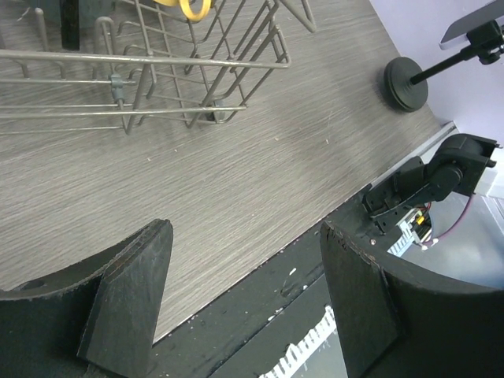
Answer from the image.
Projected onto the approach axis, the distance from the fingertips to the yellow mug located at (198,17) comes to 11.9 in.
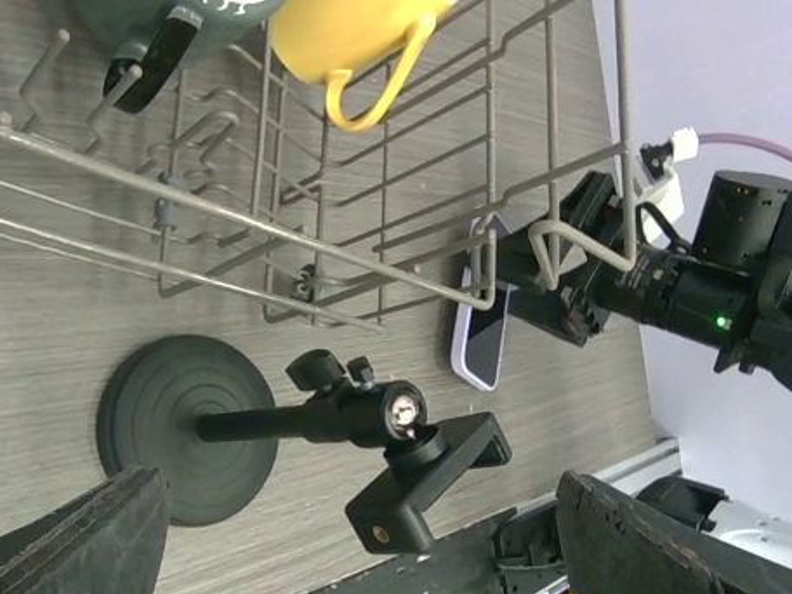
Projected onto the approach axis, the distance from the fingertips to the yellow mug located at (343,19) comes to 12.8 in.
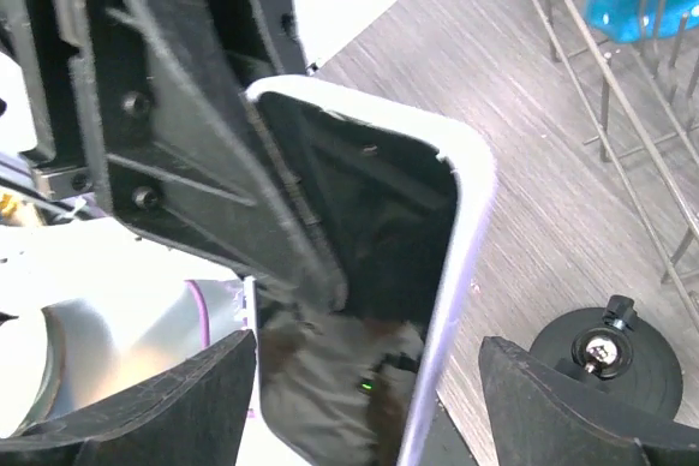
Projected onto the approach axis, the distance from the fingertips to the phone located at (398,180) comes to 0.3 in.
